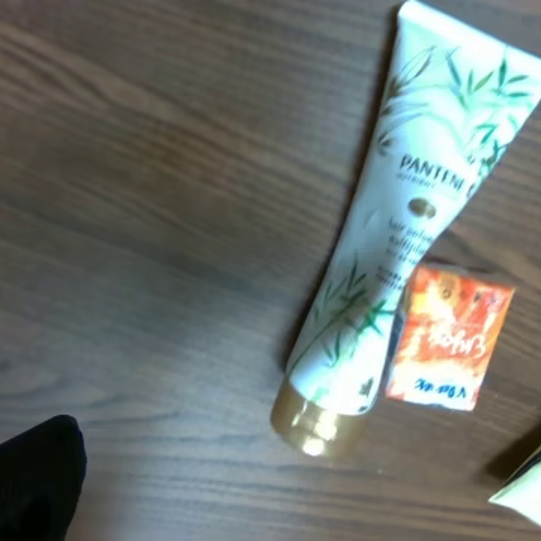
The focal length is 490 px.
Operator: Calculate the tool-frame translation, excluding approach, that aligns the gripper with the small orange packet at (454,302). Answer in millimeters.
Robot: Go 63 mm right and 50 mm down.
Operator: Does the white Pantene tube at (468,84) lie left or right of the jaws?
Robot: Right, that's it.
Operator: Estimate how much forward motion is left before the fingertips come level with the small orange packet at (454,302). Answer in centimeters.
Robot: Roughly 14.3 cm.
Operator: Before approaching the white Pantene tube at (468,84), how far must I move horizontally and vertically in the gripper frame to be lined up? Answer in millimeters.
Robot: It's 61 mm right and 52 mm up in the gripper's frame.
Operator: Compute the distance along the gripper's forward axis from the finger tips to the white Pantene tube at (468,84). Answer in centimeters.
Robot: Something like 15.7 cm.
